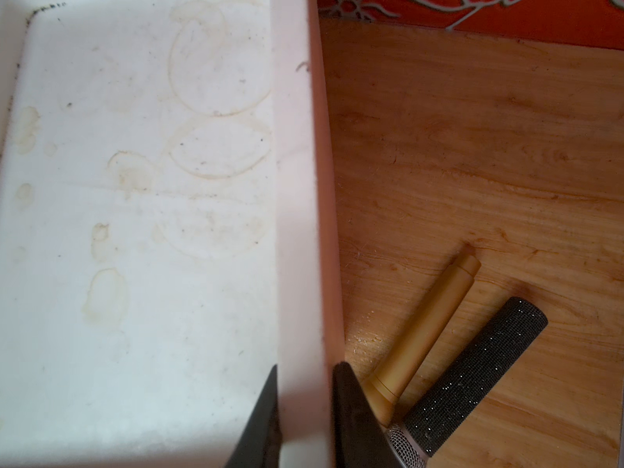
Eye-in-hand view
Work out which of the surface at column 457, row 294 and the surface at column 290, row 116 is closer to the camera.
the surface at column 290, row 116
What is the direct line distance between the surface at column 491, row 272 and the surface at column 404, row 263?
103 mm
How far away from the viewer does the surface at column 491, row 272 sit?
324 mm
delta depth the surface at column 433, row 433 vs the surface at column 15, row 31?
124 mm
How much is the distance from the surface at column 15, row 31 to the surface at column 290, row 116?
187 mm
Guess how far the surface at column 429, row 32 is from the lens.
384 mm
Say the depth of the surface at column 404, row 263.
340 mm
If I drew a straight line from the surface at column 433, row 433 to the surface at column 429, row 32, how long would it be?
485 mm
